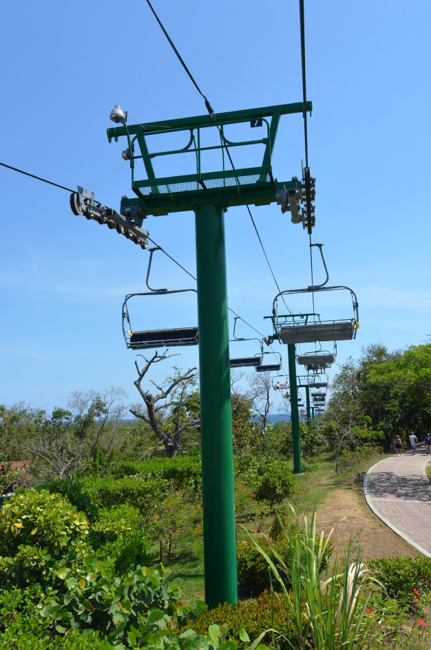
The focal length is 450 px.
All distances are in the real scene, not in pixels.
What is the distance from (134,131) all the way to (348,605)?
5.71 meters

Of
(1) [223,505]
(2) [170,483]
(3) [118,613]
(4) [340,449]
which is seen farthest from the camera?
(4) [340,449]

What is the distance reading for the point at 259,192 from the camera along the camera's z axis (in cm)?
558

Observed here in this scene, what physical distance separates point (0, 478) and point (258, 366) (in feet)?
31.3

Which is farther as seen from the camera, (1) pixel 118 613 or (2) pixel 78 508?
(2) pixel 78 508

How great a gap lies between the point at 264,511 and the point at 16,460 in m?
21.5

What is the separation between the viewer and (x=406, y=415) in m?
29.4

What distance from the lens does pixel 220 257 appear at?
535 cm

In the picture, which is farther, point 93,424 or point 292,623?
point 93,424

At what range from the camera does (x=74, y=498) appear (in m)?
5.83

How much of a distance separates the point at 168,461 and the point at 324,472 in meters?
10.3

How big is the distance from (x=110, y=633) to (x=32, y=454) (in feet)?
61.6

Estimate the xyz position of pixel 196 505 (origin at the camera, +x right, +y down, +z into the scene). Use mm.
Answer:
(-400, 3834, 9477)

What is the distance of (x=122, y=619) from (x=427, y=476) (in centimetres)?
1630

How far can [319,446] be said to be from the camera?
28.3 meters

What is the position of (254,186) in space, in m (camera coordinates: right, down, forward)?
(0.48, -1.72, 5.49)

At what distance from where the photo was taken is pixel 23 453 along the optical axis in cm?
2553

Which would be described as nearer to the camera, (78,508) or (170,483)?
(78,508)

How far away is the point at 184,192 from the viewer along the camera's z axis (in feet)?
18.1

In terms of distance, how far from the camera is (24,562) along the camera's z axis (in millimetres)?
3795

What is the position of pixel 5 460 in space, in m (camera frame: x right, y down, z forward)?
(-11.84, 7.63, 25.23)

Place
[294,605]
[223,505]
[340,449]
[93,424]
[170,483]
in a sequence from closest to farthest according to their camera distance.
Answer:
[294,605] < [223,505] < [170,483] < [340,449] < [93,424]

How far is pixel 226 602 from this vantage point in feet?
13.5
